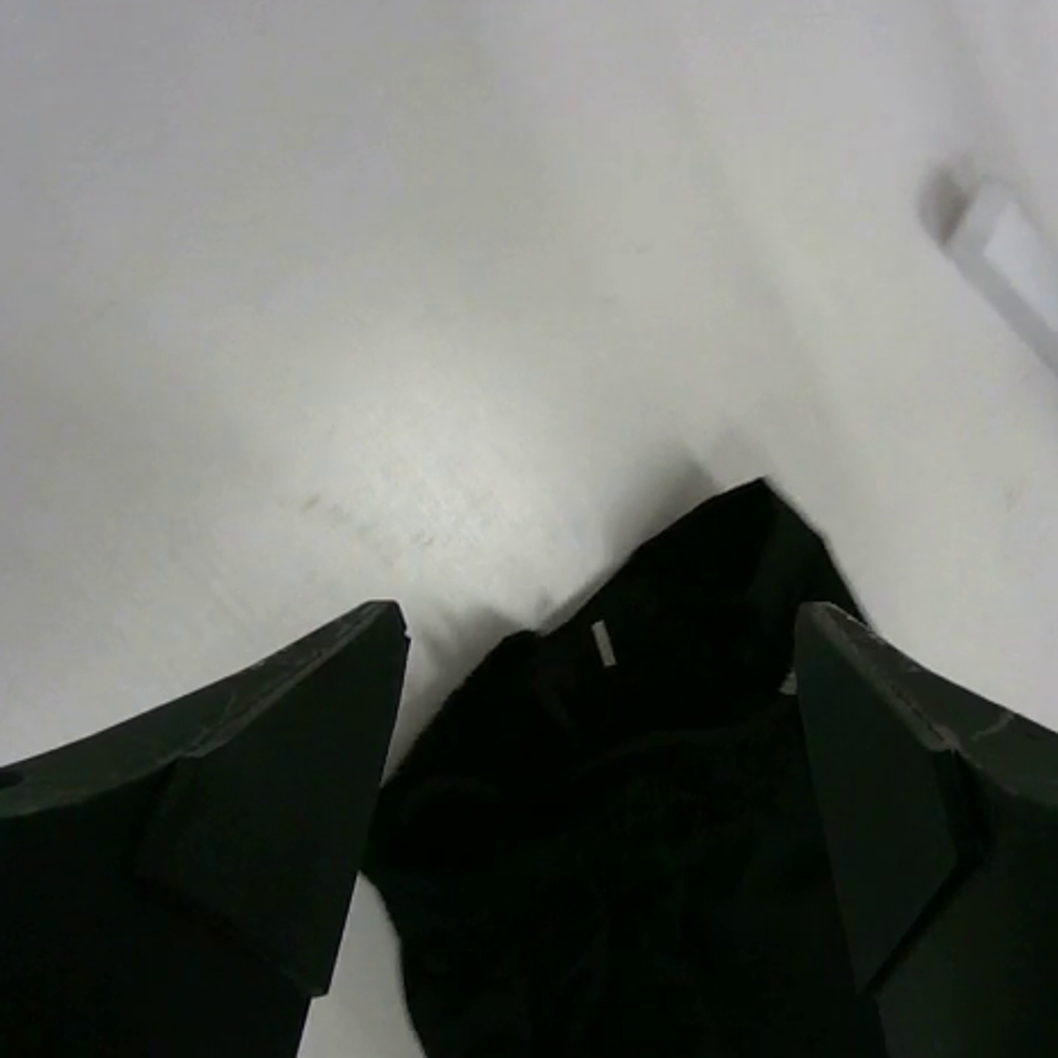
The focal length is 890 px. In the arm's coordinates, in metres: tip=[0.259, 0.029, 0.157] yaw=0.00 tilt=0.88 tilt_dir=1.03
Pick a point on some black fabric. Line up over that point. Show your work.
Black fabric: at (598, 863)
Spot straight below the gripper: (355, 497)
Offset right in the image ≈ 0.062 m
Offset up in the image ≈ -0.127 m
Image right, in the arm's axes = (cos(yaw), sin(yaw)) = (cos(0.00), sin(0.00)) = (1.000, 0.000)
Image up, in the arm's axes = (-sin(yaw), cos(yaw)) = (0.000, 1.000)
Move = offset right × image right + offset up × image up = 0.062 × (1.000, 0.000) + (-0.127) × (0.000, 1.000) = (0.062, -0.127) m
Target = tip + move = (0.259, 0.029) + (0.062, -0.127) = (0.321, -0.098) m
Length of the move = √(0.062² + (-0.127)²) = 0.141 m
Lined up to begin with (within 0.02 m)? 0.141 ≥ 0.02, so no
